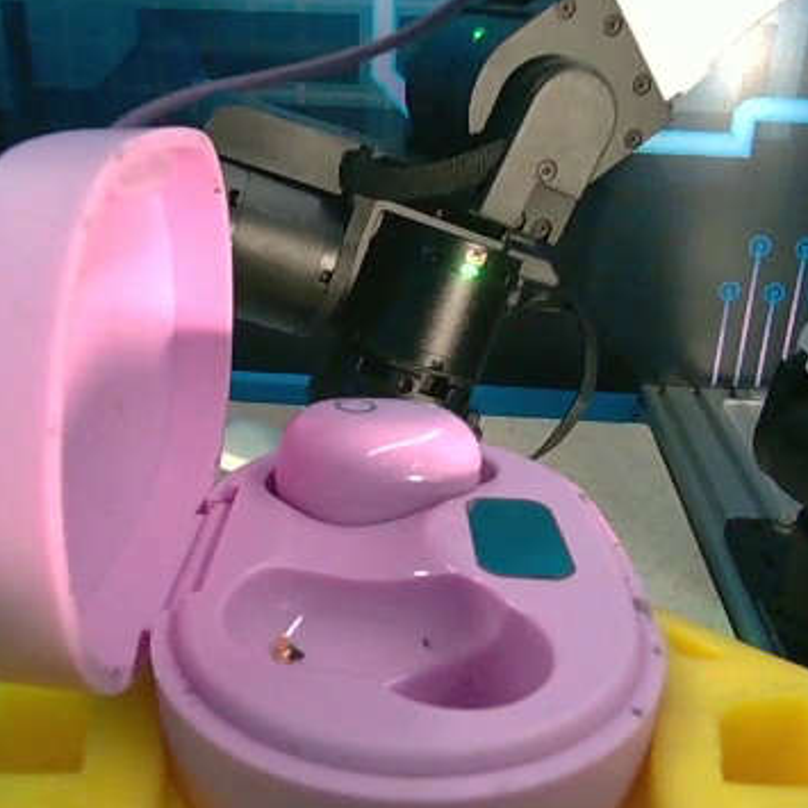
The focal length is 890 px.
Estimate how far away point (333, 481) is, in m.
0.081
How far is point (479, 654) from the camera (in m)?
0.068
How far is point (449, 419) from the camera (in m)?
0.088
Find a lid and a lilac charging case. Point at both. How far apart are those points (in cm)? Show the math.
Lid: pixel (55, 558), depth ≈ 5.0 cm
Lilac charging case: pixel (363, 734), depth ≈ 5.3 cm
Gap across the image ≈ 2.1 cm
Depth gap = 5.3 - 5.0 = 0.3 cm
Distance = sqrt(gap across the image^2 + depth gap^2) = sqrt(2.1^2 + 0.3^2) = 2.1 cm
